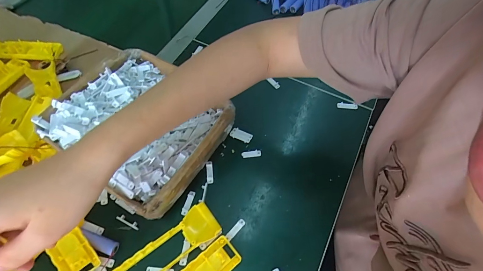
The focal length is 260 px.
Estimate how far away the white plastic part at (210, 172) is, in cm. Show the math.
Endpoints: (208, 161), (210, 184)
Physical span ≈ 3.7 cm
Span in the image = sqrt((210 - 208)^2 + (184 - 161)^2) = 23 px
Distance = focal length * physical span / span in the image = 260 * 3.7 / 23 = 41.8 cm
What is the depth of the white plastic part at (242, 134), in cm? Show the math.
Endpoints: (231, 131), (250, 140)
Physical span ≈ 3.8 cm
Span in the image = sqrt((250 - 231)^2 + (140 - 131)^2) = 21 px
Distance = focal length * physical span / span in the image = 260 * 3.8 / 21 = 47.0 cm
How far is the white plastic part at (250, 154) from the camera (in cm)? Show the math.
Endpoints: (241, 155), (261, 152)
Physical span ≈ 3.5 cm
Span in the image = sqrt((261 - 241)^2 + (155 - 152)^2) = 20 px
Distance = focal length * physical span / span in the image = 260 * 3.5 / 20 = 45.5 cm
